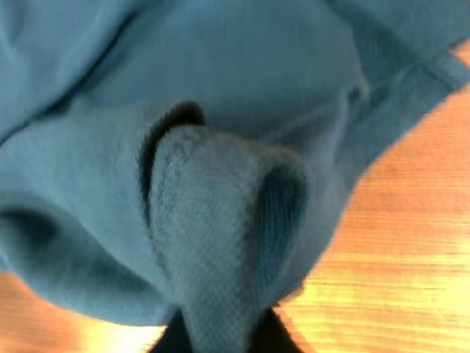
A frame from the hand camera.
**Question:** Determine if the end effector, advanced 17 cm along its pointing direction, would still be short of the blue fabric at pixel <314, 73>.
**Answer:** no

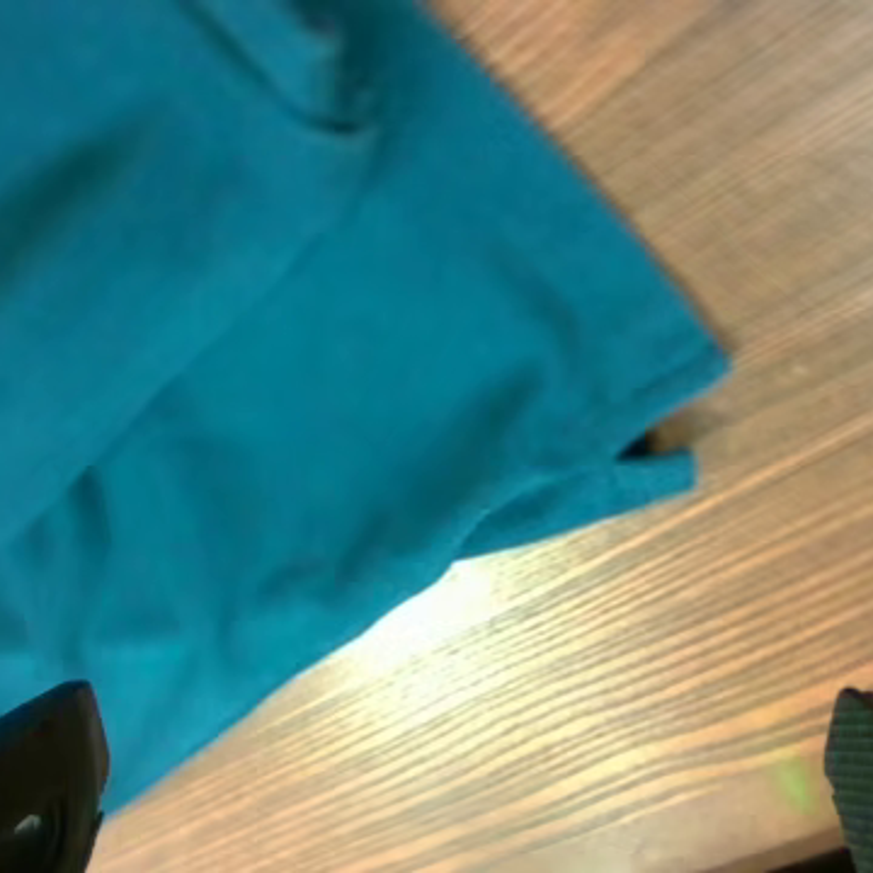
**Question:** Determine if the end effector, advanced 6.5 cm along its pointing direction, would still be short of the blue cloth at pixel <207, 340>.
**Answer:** yes

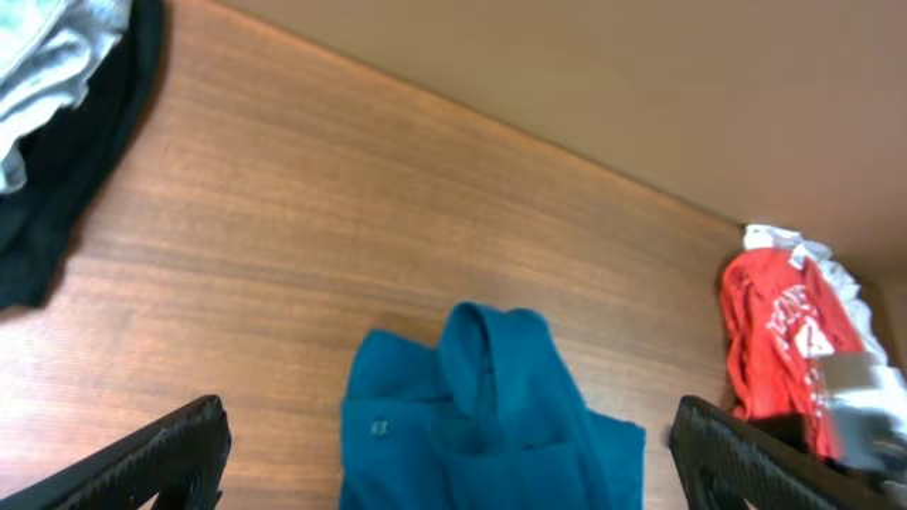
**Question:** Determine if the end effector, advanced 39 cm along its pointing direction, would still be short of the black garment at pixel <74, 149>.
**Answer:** no

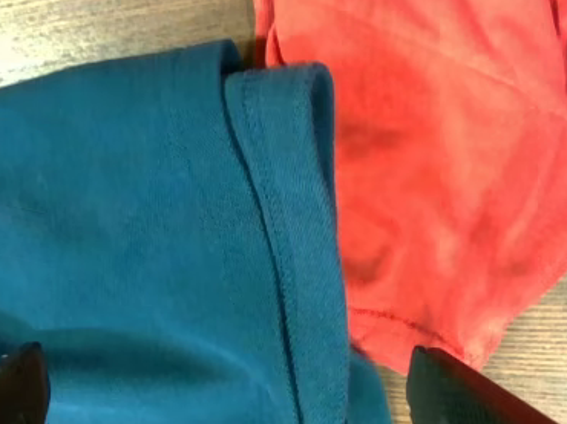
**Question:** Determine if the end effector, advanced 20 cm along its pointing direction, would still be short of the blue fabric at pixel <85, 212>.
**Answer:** no

